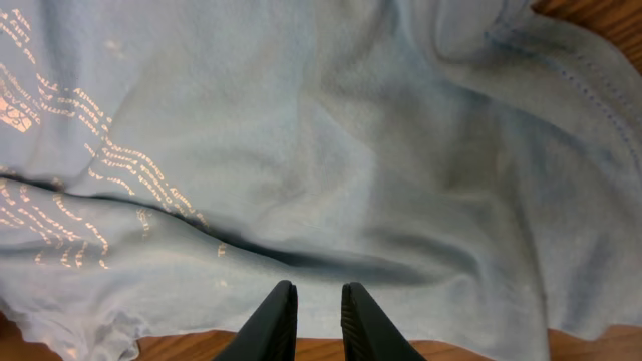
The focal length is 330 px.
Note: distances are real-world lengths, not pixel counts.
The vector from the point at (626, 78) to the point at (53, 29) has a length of 10.5 inches.
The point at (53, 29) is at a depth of 7.1 inches.
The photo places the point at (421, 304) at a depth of 7.1 inches.
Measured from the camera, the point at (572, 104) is 4.6 inches away.
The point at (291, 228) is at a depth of 7.4 inches.
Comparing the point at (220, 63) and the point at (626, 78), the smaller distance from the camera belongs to the point at (626, 78).
